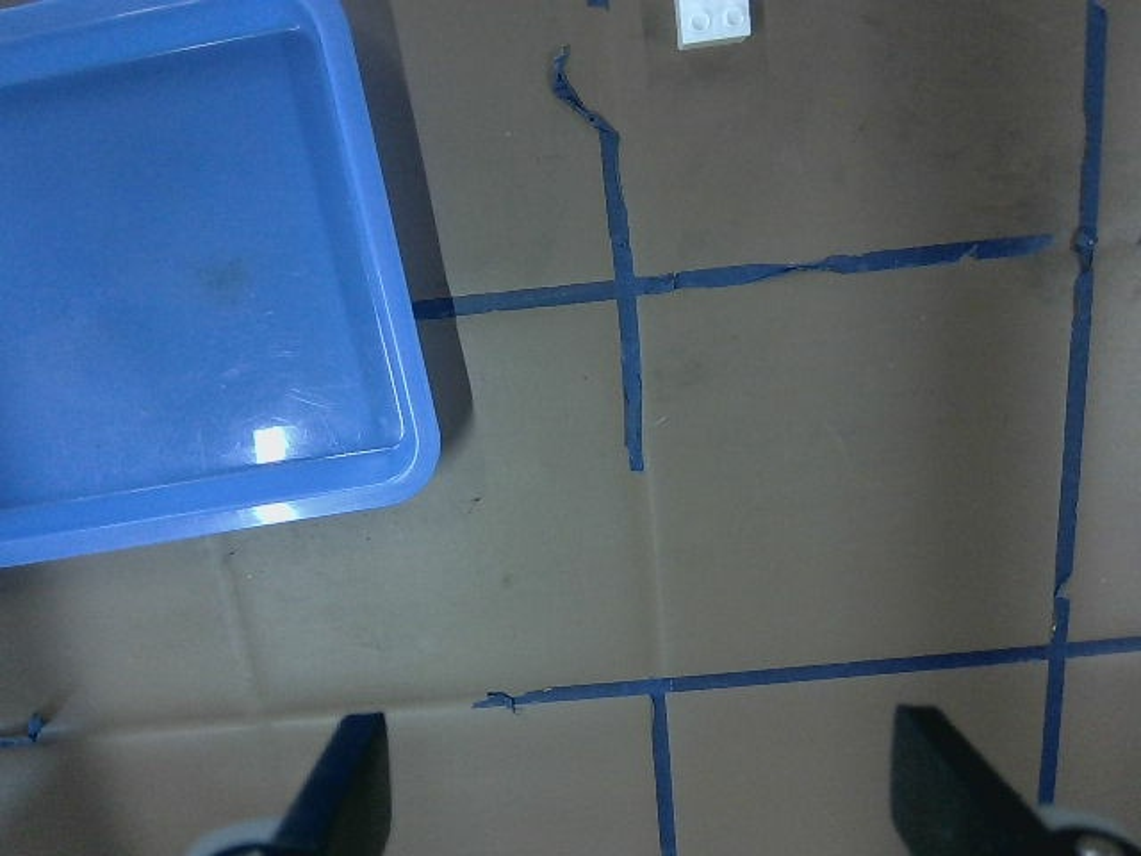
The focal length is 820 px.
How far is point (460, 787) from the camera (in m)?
0.52
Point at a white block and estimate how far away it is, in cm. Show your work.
Location: (710, 27)
Opposite edges: (678, 24), (749, 24)
Apparent size = 749 - 678 = 71 px
Real size ≈ 3.3 cm
Depth = focal length × real size / apparent size = 820 × 3.3 / 71 = 38.1 cm
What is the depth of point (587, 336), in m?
0.44
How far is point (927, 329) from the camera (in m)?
0.44
